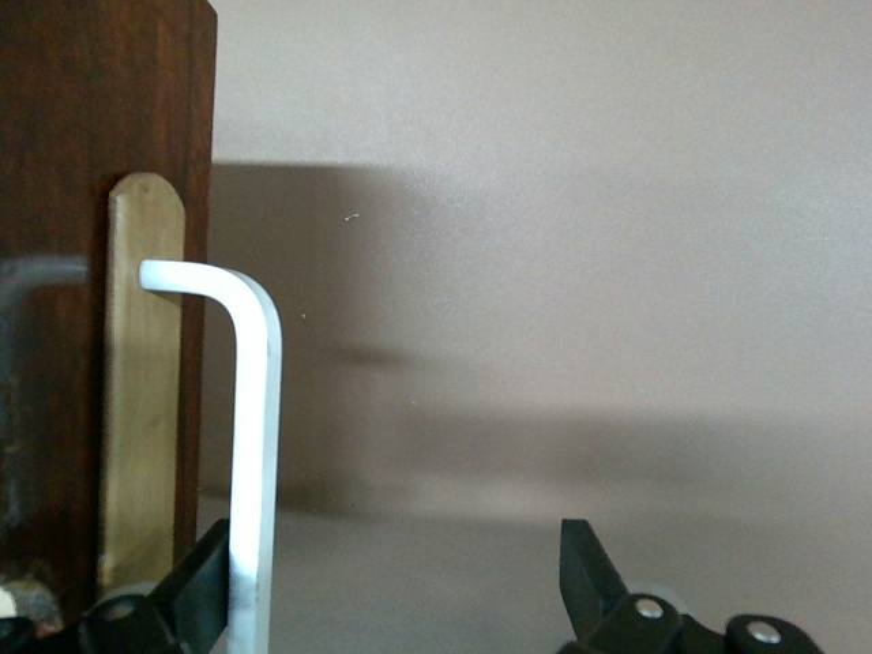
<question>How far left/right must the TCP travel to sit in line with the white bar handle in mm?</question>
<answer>34 to the left</answer>
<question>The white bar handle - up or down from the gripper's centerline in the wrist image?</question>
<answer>up</answer>
